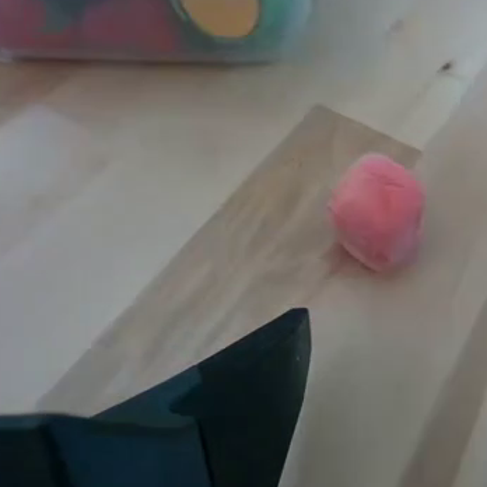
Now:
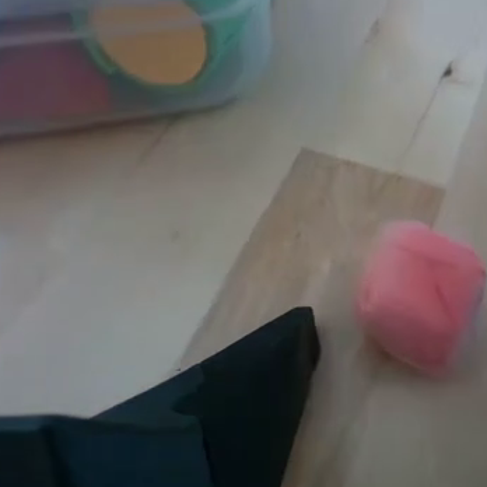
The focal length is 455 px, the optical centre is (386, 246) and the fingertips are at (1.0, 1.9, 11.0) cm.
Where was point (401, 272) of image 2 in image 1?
[363, 186]
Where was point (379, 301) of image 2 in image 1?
[343, 203]
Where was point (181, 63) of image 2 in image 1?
[237, 19]
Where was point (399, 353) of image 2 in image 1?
[352, 248]
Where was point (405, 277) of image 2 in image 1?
[364, 190]
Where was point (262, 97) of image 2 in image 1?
[295, 62]
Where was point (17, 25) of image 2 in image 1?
out of view
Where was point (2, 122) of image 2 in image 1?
[97, 47]
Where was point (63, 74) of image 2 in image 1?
[149, 17]
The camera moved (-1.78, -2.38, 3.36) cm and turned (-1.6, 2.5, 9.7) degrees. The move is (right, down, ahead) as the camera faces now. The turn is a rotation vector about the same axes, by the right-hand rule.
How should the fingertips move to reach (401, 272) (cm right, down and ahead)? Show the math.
In image 1: (363, 186)
Lens distortion: small
Corrected for the turn = (363, 186) rotated by (1.6, -2.5, -9.7) degrees = (332, 179)
Disparity in y = 179 - 272 = -93 px
Pixels from centre = 179 - 246 = -67 px
Depth = (focal length × move down - pixels from centre × move ahead) / disparity = (455 × (-2.38) - (-67) × 3.36) / (-93) = (-1082.9 - (-225.12)) / (-93) = -857.78 / (-93) = 9.2 cm
Right of the camera = (x - centre x) × depth / focal length = (401 - 386) × 9.2 / 455 = 0.3 cm
Down from the camera = (y - centre y) × depth / focal length = (272 - 246) × 9.2 / 455 = 0.5 cm
From the fingertips = (right, down, depth) - fingertips = (0.3, 0.5, 9.2) - (1.0, 1.9, 11.0) = (-0.7, -1.4, -1.8) cm
Between the fingers? no
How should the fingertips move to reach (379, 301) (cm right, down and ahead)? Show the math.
In image 1: (343, 203)
Lens distortion: small
Corrected for the turn = (343, 203) rotated by (1.6, -2.5, -9.7) degrees = (315, 200)
Disparity in y = 200 - 301 = -101 px
Pixels from centre = 200 - 246 = -46 px
Depth = (focal length × move down - pixels from centre × move ahead) / disparity = (455 × (-2.38) - (-46) × 3.36) / (-101) = (-1082.9 - (-154.56)) / (-101) = -928.34 / (-101) = 9.2 cm
Right of the camera = (x - centre x) × depth / focal length = (379 - 386) × 9.2 / 455 = -0.1 cm
Down from the camera = (y - centre y) × depth / focal length = (301 - 246) × 9.2 / 455 = 1.1 cm
From the fingertips = (right, down, depth) - fingertips = (-0.1, 1.1, 9.2) - (1.0, 1.9, 11.0) = (-1.1, -0.8, -1.8) cm
Between the fingers? maybe
